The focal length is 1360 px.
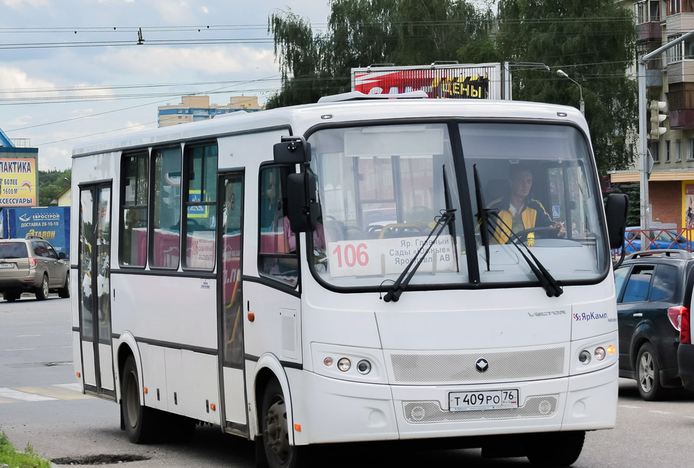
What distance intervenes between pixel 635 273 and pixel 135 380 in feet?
21.9

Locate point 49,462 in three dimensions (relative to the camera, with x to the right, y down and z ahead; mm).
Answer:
(-2112, 1619, 9633)

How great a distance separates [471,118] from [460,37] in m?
63.1

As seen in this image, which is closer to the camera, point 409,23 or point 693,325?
point 693,325

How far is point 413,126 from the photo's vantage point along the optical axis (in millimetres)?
9207

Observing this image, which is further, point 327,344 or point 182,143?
point 182,143

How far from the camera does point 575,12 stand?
63805 mm

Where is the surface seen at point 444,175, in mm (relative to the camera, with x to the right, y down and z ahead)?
(653, -389, 9093)

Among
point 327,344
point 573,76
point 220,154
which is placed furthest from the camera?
point 573,76

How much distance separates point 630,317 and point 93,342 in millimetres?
6326

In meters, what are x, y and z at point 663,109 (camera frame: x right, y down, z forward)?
(8.30, -3.27, 35.67)

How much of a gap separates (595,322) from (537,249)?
2.03 feet

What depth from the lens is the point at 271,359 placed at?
9317 millimetres

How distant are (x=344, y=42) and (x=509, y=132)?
6595cm

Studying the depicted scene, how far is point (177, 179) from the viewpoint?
1140cm

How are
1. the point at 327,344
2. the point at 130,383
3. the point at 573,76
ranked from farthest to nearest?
the point at 573,76
the point at 130,383
the point at 327,344

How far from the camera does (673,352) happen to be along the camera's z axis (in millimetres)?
15170

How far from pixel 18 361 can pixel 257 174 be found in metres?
13.8

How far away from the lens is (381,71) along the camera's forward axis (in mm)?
63432

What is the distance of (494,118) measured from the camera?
9.34 metres

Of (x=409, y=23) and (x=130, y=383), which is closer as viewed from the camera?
(x=130, y=383)

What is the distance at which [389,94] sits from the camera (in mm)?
10109

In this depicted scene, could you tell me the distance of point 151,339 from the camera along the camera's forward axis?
11847mm
